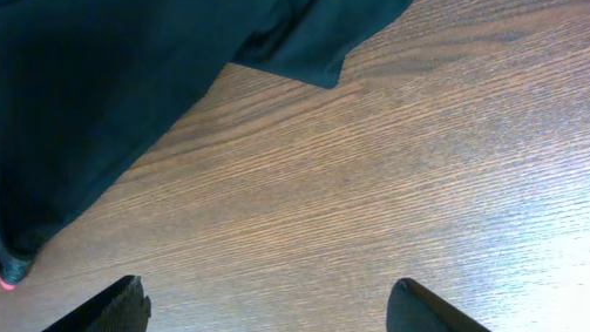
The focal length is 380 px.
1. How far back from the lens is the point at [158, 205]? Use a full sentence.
The camera's distance to the point at [158, 205] comes out to 0.312 meters.
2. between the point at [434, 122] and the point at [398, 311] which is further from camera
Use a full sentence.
Depth comparison of the point at [434, 122] and the point at [398, 311]: the farther is the point at [434, 122].
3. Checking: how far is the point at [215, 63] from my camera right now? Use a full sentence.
Relative to the camera, the point at [215, 63] sits at a depth of 0.290 meters.
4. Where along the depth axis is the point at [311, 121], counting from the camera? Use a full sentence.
From the lens, the point at [311, 121] is about 0.277 meters away.
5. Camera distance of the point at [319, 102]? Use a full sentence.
The distance from the camera to the point at [319, 102] is 0.275 meters.
